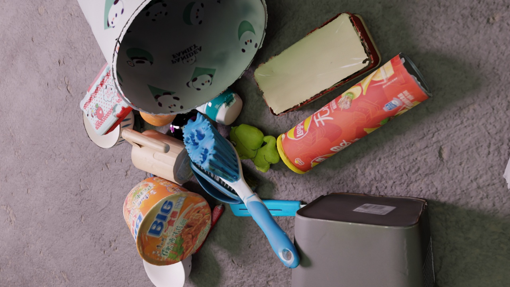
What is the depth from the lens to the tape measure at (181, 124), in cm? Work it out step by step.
Edges: (194, 110), (177, 138)
Actual span across the line of sight ≈ 6.3 cm
Apparent span = sqrt((194 - 177)^2 + (138 - 110)^2) = 33 px
Focal length ≈ 370 px
Depth = focal length * actual span / apparent span = 370 * 6.3 / 33 = 70.6 cm
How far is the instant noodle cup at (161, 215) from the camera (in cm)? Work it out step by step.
Edges: (159, 177), (159, 265)
Actual span across the line of sight ≈ 17.1 cm
Apparent span = 265 - 177 = 88 px
Depth = focal length * actual span / apparent span = 370 * 17.1 / 88 = 71.9 cm
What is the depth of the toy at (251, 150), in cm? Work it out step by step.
Edges: (229, 134), (279, 160)
Actual span across the line of sight ≈ 9.7 cm
Apparent span = sqrt((279 - 229)^2 + (160 - 134)^2) = 56 px
Depth = focal length * actual span / apparent span = 370 * 9.7 / 56 = 64.1 cm
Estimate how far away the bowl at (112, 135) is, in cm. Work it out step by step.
Edges: (82, 120), (134, 120)
Actual span across the line of sight ≈ 11.1 cm
Apparent span = 134 - 82 = 52 px
Depth = focal length * actual span / apparent span = 370 * 11.1 / 52 = 79.0 cm
